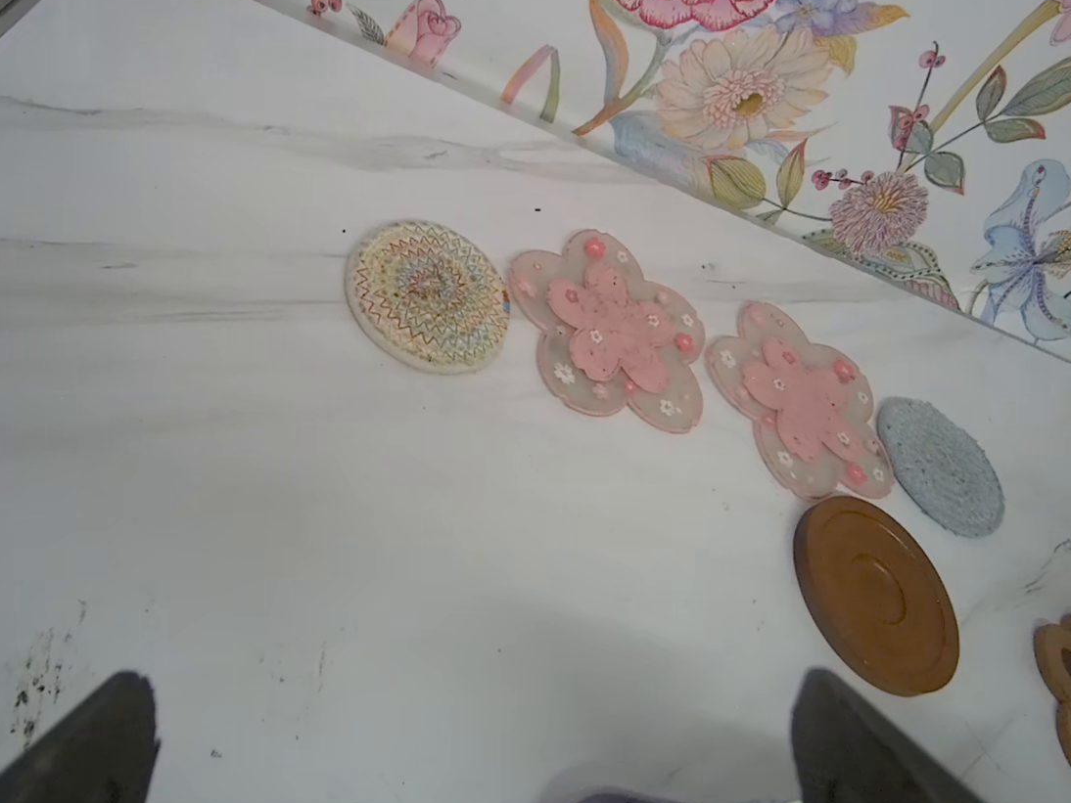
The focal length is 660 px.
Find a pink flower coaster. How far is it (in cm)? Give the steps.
Pixel: (624, 334)
Edges: (577, 233), (648, 422)
Span in the image = sqrt((648 - 577)^2 + (422 - 233)^2) = 202 px
True span: about 14.2 cm
Depth = focal length * true span / span in the image = 660 * 14.2 / 202 = 46.4 cm
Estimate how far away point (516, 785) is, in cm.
27.7
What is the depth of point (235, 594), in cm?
27.8
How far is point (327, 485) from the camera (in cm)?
31.8
